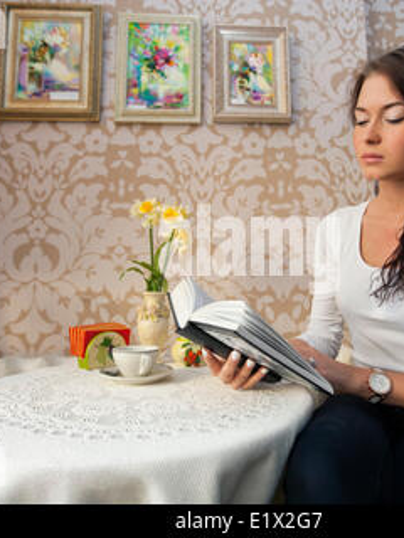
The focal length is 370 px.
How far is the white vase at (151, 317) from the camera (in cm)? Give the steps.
Edge pixels: (164, 292), (161, 351)
Real size ≈ 16.9 cm
Size in the image = √((164 - 161)² + (351 - 292)²) = 59 px
Distance = focal length × real size / size in the image = 370 × 16.9 / 59 = 106.0 cm
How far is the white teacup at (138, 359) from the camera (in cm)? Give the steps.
Edge pixels: (112, 355), (159, 355)
Real size ≈ 9.4 cm
Size in the image = 159 - 112 = 47 px
Distance = focal length × real size / size in the image = 370 × 9.4 / 47 = 74.0 cm
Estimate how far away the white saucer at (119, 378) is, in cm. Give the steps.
Edge pixels: (101, 375), (173, 371)
Real size ≈ 15.0 cm
Size in the image = √((173 - 101)² + (375 - 371)²) = 72 px
Distance = focal length × real size / size in the image = 370 × 15.0 / 72 = 77.1 cm
